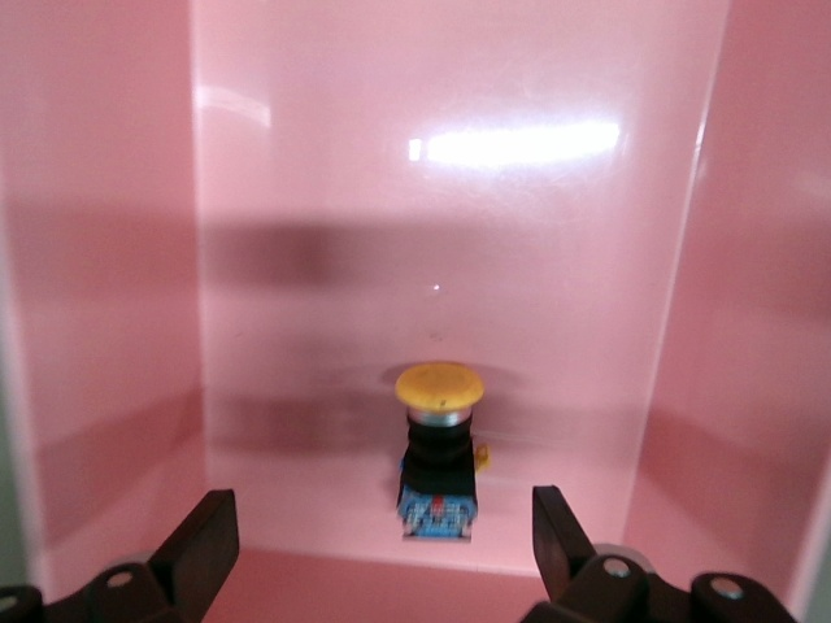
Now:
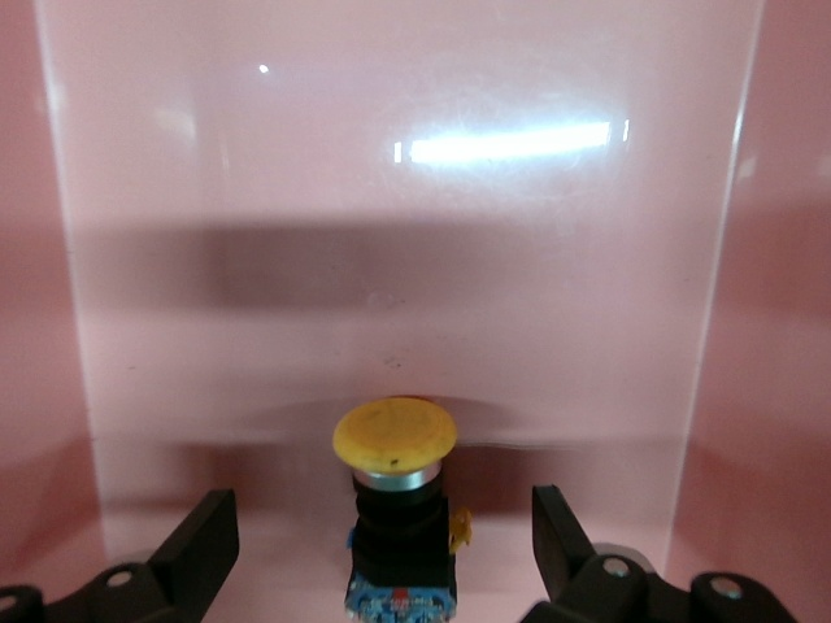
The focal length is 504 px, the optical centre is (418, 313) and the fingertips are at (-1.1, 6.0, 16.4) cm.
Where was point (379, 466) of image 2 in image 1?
[432, 405]
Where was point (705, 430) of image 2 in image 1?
[663, 398]
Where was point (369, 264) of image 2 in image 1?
[421, 257]
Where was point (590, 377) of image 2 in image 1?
[580, 352]
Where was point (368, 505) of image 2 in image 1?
[417, 435]
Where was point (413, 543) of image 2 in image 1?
[448, 466]
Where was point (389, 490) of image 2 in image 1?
[434, 425]
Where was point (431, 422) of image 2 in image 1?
[466, 380]
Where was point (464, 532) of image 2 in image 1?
[484, 462]
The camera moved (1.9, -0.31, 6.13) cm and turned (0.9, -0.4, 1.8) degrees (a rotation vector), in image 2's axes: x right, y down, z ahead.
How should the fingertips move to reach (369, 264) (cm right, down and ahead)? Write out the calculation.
Match in image 1: (421, 257)
Lens distortion: small
Corrected for the turn = (421, 257) rotated by (-0.9, 0.4, -1.8) degrees = (423, 265)
Disparity in x = 423 − 369 = 54 px
Pixels from centre = 423 − 418 = 5 px
Depth = (focal length × move right − pixels from centre × move ahead) / disparity = (504 × 1.9 − 5 × 6.13) / 54 = (957.6 − 30.65) / 54 = 926.95 / 54 = 17.2 cm
Right of the camera = (x − centre x) × depth / focal length = (369 − 418) × 17.2 / 504 = -1.7 cm
Down from the camera = (y − centre y) × depth / focal length = (264 − 313) × 17.2 / 504 = -1.7 cm
Offset = (right, down, depth) − fingertips = (-1.7, -1.7, 17.2) − (-1.1, 6.0, 16.4) = (-0.6, -7.7, 0.8) cm
Between the fingers? no
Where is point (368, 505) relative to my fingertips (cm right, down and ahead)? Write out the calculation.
Match in image 1: (417, 435)
Lens distortion: small
Corrected for the turn = (417, 435) rotated by (-0.9, 0.4, -1.8) degrees = (424, 443)
Disparity in y = 443 − 505 = -62 px
Pixels from centre = 443 − 313 = 130 px
Depth = (focal length × move down − pixels from centre × move ahead) / disparity = (504 × (-0.31) − 130 × 6.13) / (-62) = (-156.24 − 796.9) / (-62) = -953.14 / (-62) = 15.4 cm
Right of the camera = (x − centre x) × depth / focal length = (368 − 418) × 15.4 / 504 = -1.5 cm
Down from the camera = (y − centre y) × depth / focal length = (505 − 313) × 15.4 / 504 = 5.9 cm
Offset = (right, down, depth) − fingertips = (-1.5, 5.9, 15.4) − (-1.1, 6.0, 16.4) = (-0.4, -0.1, -1.0) cm
Between the fingers? yes
